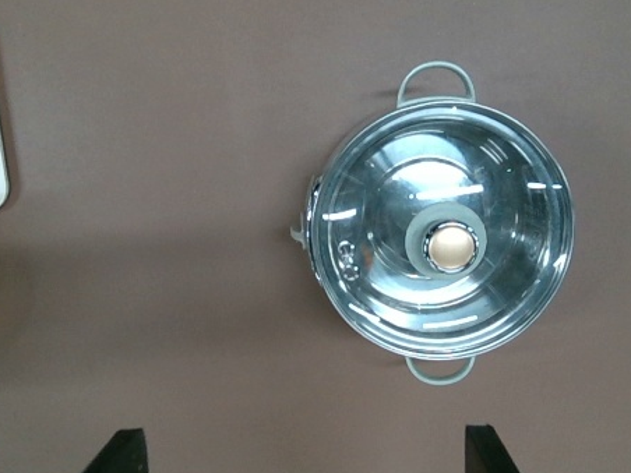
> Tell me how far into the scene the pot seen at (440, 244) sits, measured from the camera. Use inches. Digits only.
17.7
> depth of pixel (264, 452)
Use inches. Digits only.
26.9
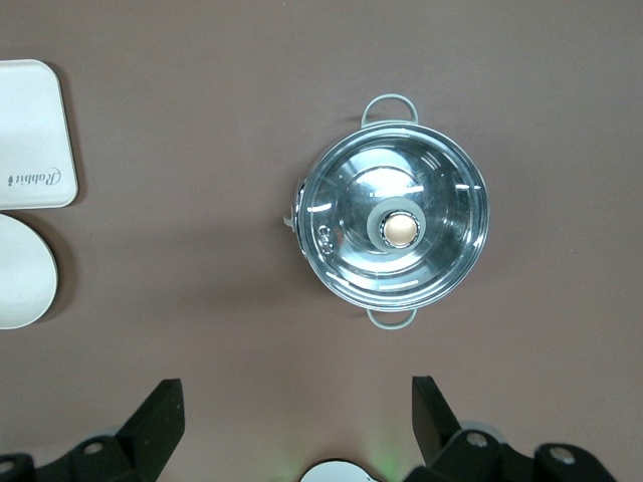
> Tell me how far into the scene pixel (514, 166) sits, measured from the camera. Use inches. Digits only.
23.7
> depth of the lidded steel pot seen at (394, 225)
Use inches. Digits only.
17.6
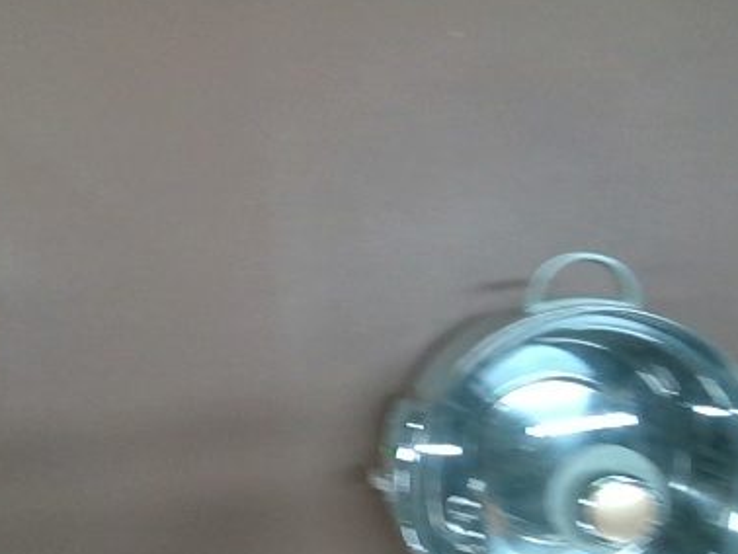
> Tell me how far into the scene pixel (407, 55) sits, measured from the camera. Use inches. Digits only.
25.1
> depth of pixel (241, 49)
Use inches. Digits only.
25.0
